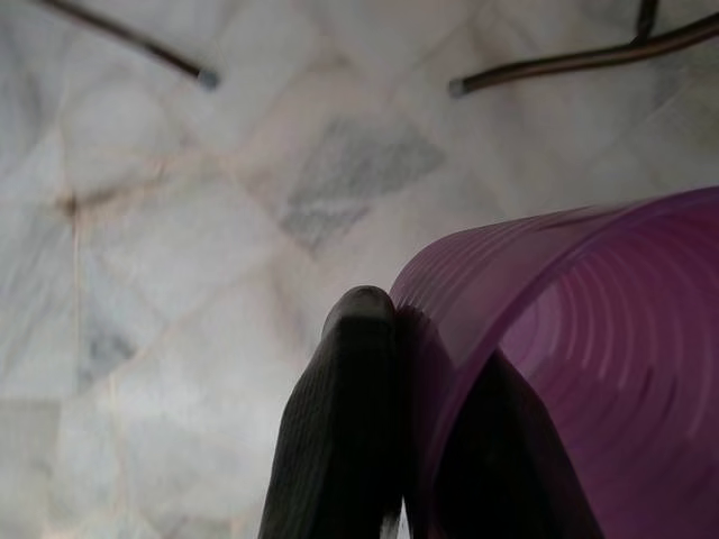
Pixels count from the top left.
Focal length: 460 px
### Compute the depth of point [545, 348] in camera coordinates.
143 millimeters

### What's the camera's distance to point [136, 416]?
713 millimeters

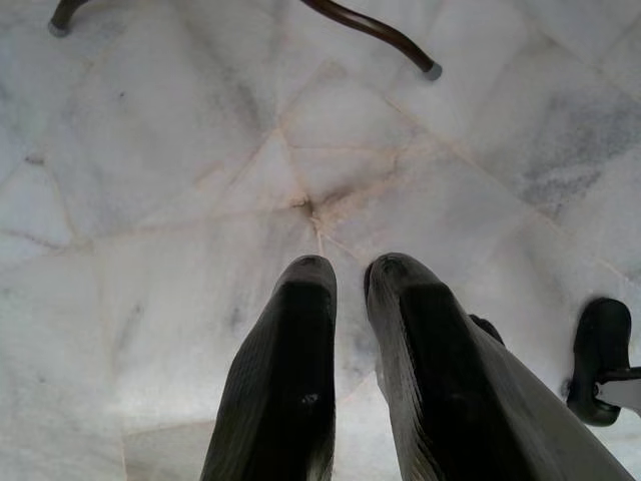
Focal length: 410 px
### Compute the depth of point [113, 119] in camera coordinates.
696 millimeters

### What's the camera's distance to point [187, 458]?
665 millimeters

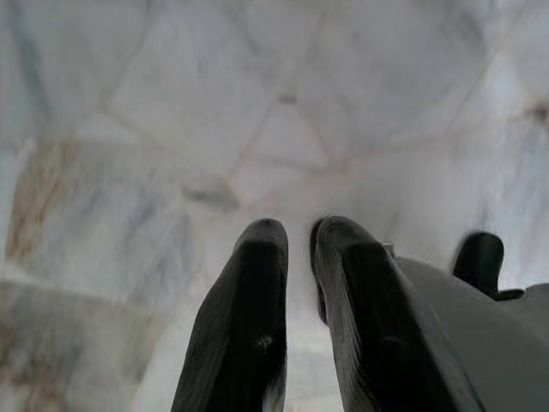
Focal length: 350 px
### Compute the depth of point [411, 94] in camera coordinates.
665 millimeters

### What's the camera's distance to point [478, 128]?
656 millimeters

